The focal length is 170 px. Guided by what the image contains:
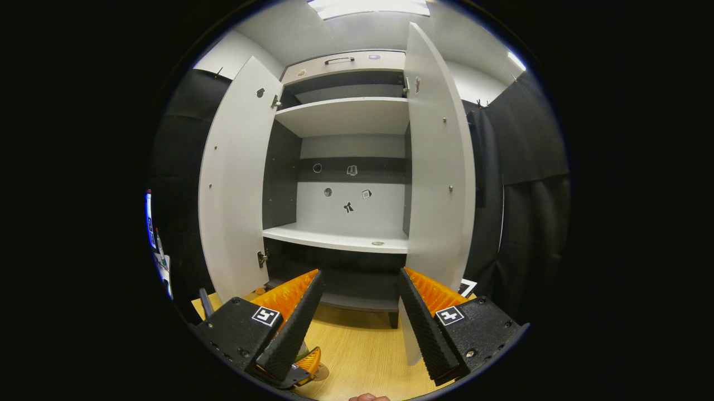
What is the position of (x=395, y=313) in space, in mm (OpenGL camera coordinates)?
(118, -351, -420)

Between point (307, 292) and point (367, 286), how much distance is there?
1.711ft

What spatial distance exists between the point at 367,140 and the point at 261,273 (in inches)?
32.05

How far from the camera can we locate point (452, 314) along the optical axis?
63mm

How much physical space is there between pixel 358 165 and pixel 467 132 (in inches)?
26.21

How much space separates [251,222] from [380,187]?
0.570m

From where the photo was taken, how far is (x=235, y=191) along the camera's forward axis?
1.335 ft

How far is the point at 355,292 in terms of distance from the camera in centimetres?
52.5

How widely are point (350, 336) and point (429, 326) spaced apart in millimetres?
452

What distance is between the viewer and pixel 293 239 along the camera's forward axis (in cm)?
51.1

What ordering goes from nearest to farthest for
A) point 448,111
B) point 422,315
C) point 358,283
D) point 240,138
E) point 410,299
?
point 422,315 < point 410,299 < point 448,111 < point 240,138 < point 358,283

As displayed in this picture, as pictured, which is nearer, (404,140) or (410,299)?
(410,299)

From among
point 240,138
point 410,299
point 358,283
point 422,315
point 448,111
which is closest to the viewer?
point 422,315

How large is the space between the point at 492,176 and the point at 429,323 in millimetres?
1152

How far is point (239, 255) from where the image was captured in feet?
1.417

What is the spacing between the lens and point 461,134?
0.138 meters

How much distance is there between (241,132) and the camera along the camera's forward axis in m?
0.359

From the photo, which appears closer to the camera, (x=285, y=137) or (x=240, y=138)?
(x=240, y=138)

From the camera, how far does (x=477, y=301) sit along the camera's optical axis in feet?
0.222

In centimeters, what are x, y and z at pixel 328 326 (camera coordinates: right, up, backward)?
(-9.1, -40.9, -40.9)

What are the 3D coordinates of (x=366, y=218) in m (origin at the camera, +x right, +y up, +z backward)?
(0.041, -0.025, -0.796)

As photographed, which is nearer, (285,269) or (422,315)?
(422,315)

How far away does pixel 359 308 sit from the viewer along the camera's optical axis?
1.406 feet
